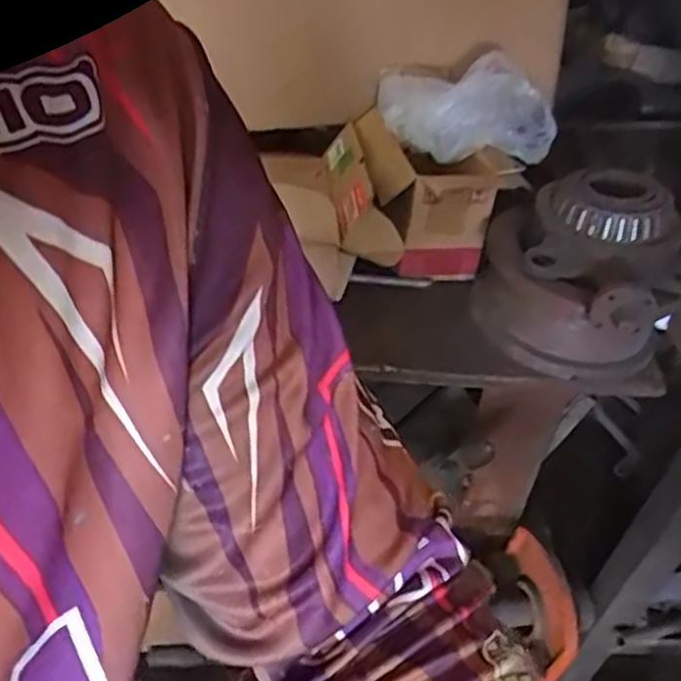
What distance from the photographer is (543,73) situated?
2.914 feet

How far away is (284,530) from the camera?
0.24 metres

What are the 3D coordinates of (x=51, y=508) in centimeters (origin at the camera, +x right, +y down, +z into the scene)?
(-7.6, 4.4, 19.1)

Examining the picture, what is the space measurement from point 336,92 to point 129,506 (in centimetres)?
79.5

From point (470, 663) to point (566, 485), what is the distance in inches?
45.16

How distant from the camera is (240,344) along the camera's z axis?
223 mm

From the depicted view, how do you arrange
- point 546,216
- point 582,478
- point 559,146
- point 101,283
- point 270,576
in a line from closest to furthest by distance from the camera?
point 101,283 → point 270,576 → point 546,216 → point 559,146 → point 582,478

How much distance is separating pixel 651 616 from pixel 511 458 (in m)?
0.30

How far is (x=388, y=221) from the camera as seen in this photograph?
30.84 inches

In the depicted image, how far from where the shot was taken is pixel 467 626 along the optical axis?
0.24m

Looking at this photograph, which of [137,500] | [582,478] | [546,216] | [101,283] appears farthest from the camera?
[582,478]

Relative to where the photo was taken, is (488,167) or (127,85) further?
(488,167)

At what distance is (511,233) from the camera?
2.662ft

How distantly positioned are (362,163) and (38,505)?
2.384ft

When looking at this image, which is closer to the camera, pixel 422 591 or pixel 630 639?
pixel 422 591

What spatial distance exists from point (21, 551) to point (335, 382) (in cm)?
10.8

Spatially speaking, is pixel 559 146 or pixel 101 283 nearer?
pixel 101 283

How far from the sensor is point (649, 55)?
1.18 meters

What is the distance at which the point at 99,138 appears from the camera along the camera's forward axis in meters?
0.19

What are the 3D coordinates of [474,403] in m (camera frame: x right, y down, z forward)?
(0.193, 0.090, 1.048)

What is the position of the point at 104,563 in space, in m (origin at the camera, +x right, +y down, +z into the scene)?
(-0.070, 0.067, 0.218)

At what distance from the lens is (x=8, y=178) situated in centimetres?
17.3

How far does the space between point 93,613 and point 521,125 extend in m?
0.79
